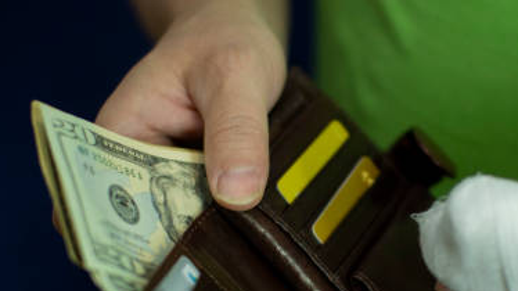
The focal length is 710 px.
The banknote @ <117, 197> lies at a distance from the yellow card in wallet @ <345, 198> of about 8.0 centimetres.
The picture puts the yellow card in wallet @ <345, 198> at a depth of 25.5 centimetres.
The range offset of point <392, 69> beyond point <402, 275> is 6.7 centimetres.
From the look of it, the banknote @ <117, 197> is 24.3 centimetres from the camera.
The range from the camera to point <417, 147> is 27.0 centimetres.
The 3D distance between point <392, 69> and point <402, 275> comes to 10.8 centimetres.
